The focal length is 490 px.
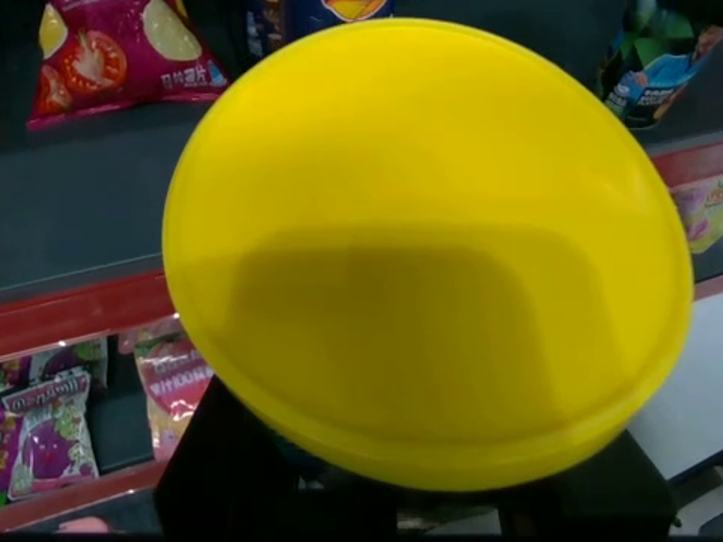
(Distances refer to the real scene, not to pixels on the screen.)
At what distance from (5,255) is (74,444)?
405mm

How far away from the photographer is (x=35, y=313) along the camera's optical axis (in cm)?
29.5

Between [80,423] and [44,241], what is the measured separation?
0.404 m

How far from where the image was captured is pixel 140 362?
665 mm

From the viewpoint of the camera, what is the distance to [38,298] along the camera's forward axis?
0.965ft

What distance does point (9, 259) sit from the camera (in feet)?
1.017

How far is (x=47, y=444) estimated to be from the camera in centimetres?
61.1

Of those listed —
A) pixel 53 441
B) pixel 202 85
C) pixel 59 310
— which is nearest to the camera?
pixel 59 310

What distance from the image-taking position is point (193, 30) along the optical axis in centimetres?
39.8

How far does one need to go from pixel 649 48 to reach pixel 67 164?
457 mm

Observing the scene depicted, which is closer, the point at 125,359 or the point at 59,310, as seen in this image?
the point at 59,310

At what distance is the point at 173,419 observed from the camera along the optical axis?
2.138ft

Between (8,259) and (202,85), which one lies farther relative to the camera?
(202,85)

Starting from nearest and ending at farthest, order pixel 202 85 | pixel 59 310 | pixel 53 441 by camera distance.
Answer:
1. pixel 59 310
2. pixel 202 85
3. pixel 53 441

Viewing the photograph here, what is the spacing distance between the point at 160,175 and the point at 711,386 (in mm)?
1559

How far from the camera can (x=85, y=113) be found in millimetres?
398

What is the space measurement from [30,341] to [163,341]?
15.12 inches

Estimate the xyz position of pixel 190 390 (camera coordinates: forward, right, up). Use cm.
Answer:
(66.3, -23.1, -16.3)

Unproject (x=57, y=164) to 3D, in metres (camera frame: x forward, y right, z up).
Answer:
(0.367, -0.229, 0.080)

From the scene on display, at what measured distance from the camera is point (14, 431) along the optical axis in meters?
0.619

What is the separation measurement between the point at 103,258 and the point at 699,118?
50.0 cm

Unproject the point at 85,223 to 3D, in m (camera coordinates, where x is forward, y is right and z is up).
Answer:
(0.332, -0.188, 0.032)
